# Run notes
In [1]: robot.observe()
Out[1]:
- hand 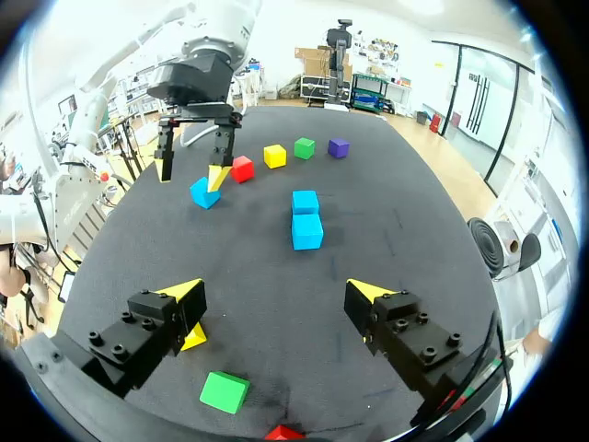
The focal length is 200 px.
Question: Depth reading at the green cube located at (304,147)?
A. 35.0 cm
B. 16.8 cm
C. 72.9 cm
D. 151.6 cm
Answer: A

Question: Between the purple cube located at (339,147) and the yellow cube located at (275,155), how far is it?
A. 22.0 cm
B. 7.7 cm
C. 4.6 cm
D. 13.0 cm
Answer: D

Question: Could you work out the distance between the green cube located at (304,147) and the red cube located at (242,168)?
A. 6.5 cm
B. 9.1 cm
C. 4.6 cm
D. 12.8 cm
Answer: D

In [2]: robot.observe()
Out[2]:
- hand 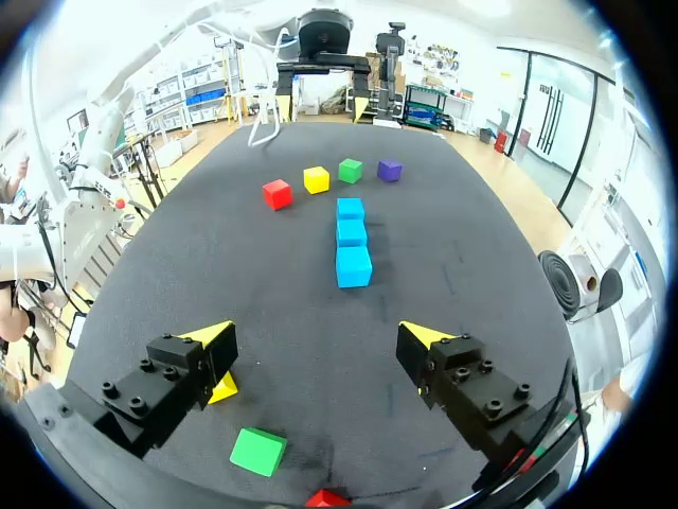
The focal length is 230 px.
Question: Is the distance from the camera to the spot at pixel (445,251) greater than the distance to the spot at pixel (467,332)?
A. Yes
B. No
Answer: A

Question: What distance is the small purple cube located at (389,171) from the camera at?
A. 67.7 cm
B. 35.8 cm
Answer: B

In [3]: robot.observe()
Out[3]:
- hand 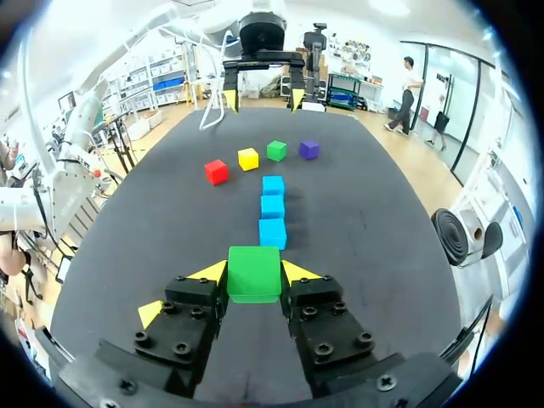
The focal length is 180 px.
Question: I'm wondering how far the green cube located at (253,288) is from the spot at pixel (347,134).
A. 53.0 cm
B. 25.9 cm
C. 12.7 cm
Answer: A

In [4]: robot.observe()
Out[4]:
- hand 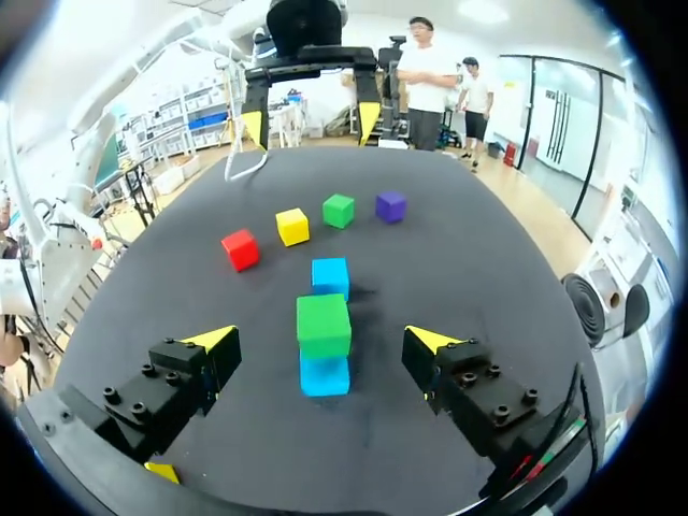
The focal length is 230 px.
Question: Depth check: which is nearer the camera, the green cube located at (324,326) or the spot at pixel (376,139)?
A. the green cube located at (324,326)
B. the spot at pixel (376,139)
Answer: A

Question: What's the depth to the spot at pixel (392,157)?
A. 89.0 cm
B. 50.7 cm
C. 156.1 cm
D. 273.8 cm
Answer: B

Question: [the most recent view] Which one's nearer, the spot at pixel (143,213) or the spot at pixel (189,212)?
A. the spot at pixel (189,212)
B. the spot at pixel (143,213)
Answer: A

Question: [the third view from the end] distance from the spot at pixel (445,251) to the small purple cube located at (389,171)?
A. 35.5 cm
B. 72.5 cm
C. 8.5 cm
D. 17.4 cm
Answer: D

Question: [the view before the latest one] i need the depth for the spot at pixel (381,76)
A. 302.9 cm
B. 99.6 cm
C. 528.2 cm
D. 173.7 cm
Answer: A

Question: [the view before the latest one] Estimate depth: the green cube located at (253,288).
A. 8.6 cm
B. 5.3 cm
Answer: A

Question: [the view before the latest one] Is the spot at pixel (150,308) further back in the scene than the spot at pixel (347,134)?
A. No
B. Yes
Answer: A

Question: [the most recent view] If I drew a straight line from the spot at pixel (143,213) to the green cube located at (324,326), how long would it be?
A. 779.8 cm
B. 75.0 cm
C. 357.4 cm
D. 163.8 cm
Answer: D

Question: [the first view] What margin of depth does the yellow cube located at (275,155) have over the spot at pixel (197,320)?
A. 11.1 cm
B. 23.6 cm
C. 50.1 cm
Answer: B

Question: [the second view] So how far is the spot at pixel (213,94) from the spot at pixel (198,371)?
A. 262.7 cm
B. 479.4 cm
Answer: B

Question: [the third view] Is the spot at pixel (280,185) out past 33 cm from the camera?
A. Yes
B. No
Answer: B

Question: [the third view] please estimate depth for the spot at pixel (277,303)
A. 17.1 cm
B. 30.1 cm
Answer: A

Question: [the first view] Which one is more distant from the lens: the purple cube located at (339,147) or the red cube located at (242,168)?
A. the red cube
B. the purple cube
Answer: B

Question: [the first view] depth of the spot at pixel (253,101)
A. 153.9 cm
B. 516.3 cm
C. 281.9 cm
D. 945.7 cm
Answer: C

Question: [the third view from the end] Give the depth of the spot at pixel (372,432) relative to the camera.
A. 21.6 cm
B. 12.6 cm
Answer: B

